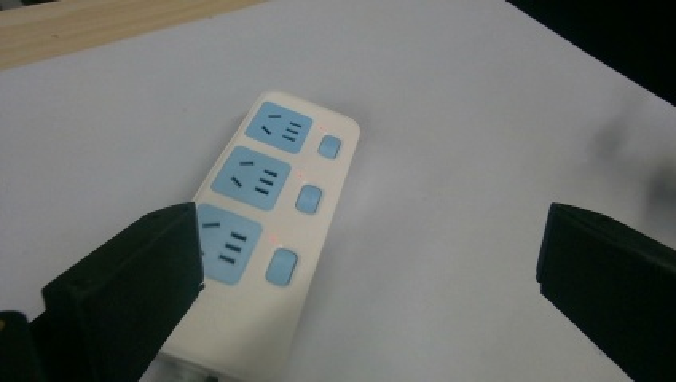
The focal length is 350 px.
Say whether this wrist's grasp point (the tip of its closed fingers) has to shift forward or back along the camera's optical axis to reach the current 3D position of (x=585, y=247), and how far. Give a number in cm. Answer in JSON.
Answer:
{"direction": "back", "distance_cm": 3.9}

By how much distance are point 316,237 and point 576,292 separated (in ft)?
0.40

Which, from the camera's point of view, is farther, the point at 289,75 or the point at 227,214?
the point at 289,75

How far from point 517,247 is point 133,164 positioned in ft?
0.86

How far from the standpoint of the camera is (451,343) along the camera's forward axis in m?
0.20

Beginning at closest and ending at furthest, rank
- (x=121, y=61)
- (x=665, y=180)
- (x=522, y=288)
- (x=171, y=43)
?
(x=522, y=288) → (x=121, y=61) → (x=171, y=43) → (x=665, y=180)

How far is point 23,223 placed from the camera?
17.6 centimetres

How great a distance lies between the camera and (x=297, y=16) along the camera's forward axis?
13.26 inches

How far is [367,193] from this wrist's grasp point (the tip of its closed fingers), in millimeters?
129

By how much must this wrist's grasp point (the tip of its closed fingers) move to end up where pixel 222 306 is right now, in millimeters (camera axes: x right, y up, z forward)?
(-60, -43, 37)

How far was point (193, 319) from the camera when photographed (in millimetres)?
145

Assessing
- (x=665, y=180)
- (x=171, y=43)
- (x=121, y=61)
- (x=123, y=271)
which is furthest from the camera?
(x=665, y=180)

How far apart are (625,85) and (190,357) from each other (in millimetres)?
553

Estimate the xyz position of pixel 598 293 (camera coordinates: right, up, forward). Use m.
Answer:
(0.055, -0.022, 0.072)

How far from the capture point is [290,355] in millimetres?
174

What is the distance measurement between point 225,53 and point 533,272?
28.9 cm

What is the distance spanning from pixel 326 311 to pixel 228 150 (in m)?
0.10

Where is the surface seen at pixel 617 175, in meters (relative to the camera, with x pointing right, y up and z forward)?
(0.266, 0.015, 0.326)

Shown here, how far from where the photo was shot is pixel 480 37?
407mm

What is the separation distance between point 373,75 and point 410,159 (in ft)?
0.32

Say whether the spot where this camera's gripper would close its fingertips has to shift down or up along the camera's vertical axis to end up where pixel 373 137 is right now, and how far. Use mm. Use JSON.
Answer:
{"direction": "up", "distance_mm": 50}

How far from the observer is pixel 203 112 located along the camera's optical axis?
9.61 inches

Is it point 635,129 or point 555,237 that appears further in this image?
point 635,129

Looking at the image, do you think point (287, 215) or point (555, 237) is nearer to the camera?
point (555, 237)

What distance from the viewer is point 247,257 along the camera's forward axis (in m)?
0.17

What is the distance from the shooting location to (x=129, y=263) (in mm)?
62

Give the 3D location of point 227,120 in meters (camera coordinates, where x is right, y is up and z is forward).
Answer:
(-0.079, 0.051, 0.245)
